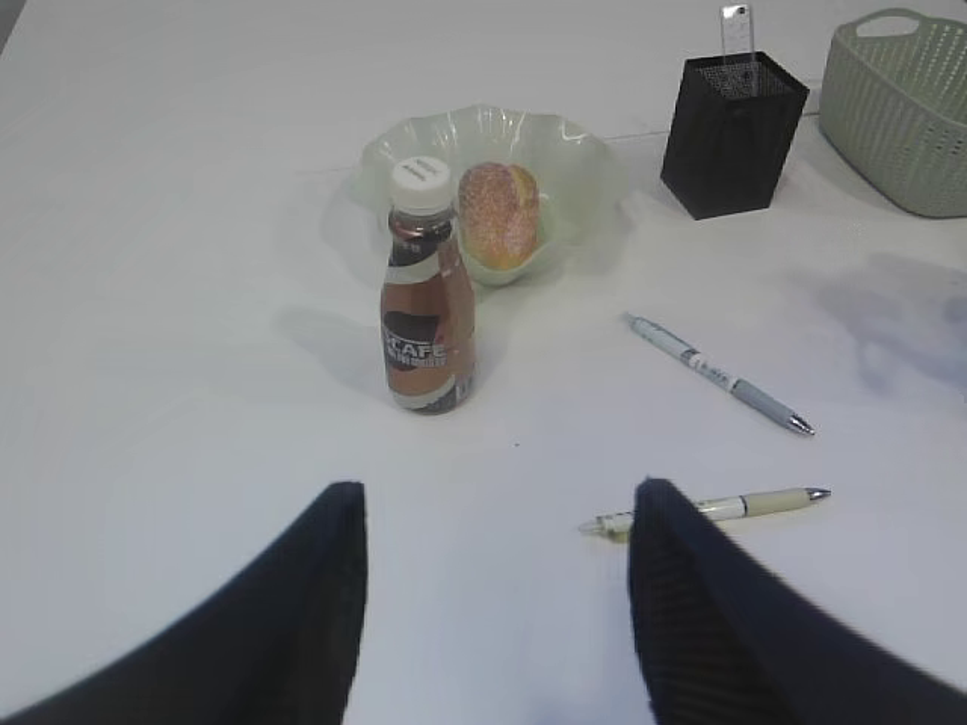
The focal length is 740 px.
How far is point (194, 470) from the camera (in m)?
0.448
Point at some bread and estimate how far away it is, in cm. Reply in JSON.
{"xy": [499, 203], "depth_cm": 54.7}
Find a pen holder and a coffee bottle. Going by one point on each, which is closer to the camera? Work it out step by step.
Pen holder: pixel (741, 104), depth ≈ 56.4 cm
Coffee bottle: pixel (428, 293), depth ≈ 41.1 cm
Depths: 41.1 < 56.4
Answer: coffee bottle
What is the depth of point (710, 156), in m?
0.597
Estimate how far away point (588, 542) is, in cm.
41.6
